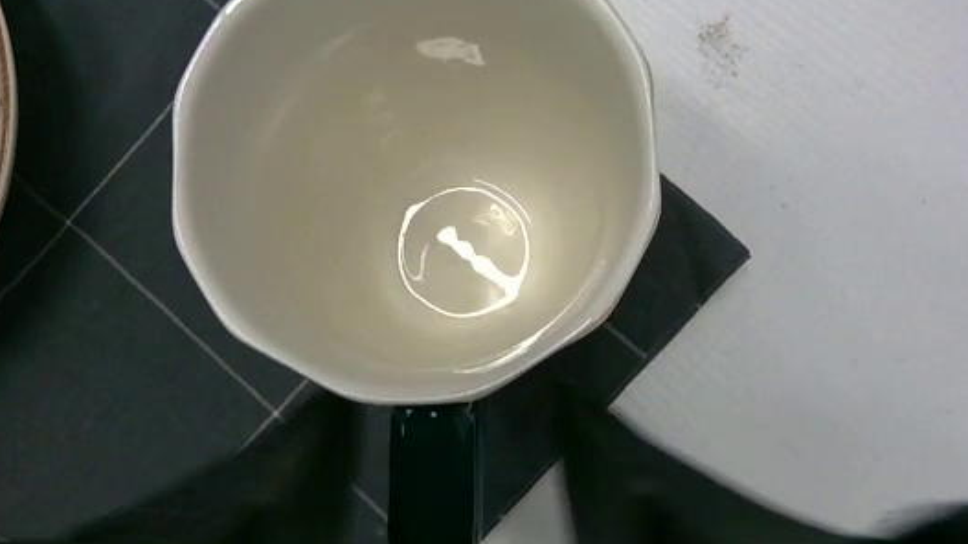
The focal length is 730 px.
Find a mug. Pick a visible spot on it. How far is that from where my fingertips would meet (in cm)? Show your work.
Where the fingertips would meet: at (454, 398), depth ~ 14.9 cm
Mug: at (417, 190), depth ~ 14.4 cm
Forward = object depth - fingertip depth = 14.4 - 14.9 = -0.5 cm
Right of the fingertips ~ -0.7 cm
Down from the fingertips ~ -4.2 cm
Total distance = sqrt(forward**2 + right**2 + down**2) = sqrt((-0.5)**2 + (-0.7)**2 + (-4.2)**2) = 4.3 cm
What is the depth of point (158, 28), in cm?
24.5
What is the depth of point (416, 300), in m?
0.137
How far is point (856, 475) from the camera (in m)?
0.212
